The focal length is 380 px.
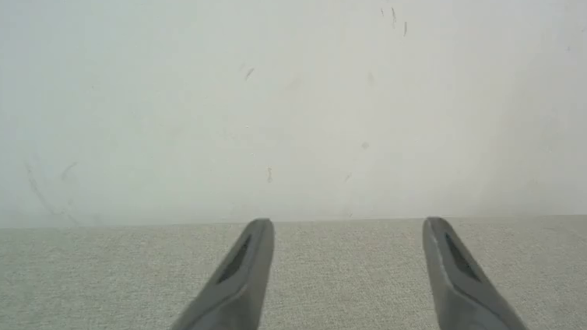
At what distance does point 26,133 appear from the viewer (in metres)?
0.460

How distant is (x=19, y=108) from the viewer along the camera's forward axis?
0.447 m

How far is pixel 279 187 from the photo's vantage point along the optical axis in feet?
1.728

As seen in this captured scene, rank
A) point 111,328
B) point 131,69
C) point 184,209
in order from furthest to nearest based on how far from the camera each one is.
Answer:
point 184,209, point 131,69, point 111,328

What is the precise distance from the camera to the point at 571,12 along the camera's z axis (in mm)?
453

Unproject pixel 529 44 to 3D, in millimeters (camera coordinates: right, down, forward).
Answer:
(313, -163, 468)

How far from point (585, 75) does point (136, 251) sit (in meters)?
0.613

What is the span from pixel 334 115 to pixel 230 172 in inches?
5.94

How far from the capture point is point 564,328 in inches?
9.39

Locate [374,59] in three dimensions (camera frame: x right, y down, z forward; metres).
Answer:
(0.097, -0.128, 0.458)

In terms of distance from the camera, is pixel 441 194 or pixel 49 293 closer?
pixel 49 293

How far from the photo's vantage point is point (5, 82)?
43.3cm

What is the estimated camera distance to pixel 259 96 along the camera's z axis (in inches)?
18.37

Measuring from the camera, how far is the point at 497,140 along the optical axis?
535 millimetres

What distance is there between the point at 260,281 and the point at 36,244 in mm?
327

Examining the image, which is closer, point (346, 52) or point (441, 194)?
point (346, 52)

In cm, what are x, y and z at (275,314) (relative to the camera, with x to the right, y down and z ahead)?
(-1.2, 10.0, 25.9)

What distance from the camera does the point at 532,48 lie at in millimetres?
472

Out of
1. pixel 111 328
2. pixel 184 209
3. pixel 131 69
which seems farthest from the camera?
pixel 184 209

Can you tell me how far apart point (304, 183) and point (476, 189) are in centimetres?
27.7

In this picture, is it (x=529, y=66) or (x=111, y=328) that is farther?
(x=529, y=66)

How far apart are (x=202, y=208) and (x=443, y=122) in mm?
344

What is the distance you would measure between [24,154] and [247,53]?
0.270 meters
